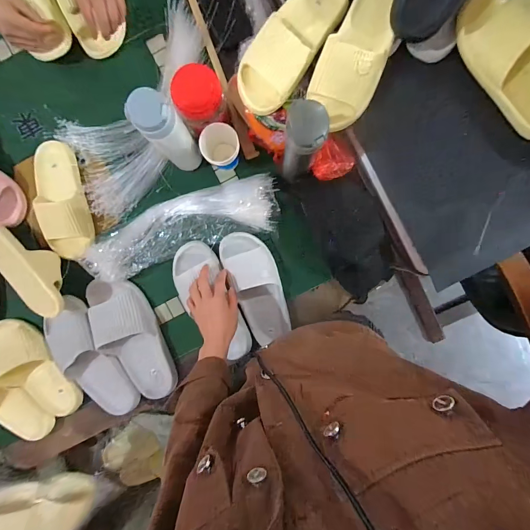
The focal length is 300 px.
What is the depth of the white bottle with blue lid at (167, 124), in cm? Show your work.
Opposite edges: (131, 91), (199, 167)
Actual size across the line of sight ≈ 17.7 cm
Apparent size = √((199 - 131)² + (167 - 91)²) = 102 px
Depth = focal length · actual size / apparent size = 300 · 17.7 / 102 = 52.1 cm
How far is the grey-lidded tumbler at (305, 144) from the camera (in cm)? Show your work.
Opposite edges: (301, 98), (292, 181)
Actual size across the line of sight ≈ 14.2 cm
Apparent size = √((301 - 292)² + (181 - 98)²) = 83 px
Depth = focal length · actual size / apparent size = 300 · 14.2 / 83 = 51.3 cm
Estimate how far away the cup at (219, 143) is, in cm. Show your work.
Opposite edges: (219, 122), (219, 169)
Actual size across the line of sight ≈ 9.2 cm
Apparent size = 169 - 122 = 47 px
Depth = focal length · actual size / apparent size = 300 · 9.2 / 47 = 58.7 cm
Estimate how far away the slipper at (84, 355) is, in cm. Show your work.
Opposite edges: (63, 297), (132, 410)
Actual size across the line of sight ≈ 27.2 cm
Apparent size = √((132 - 63)² + (410 - 297)²) = 132 px
Depth = focal length · actual size / apparent size = 300 · 27.2 / 132 = 61.8 cm
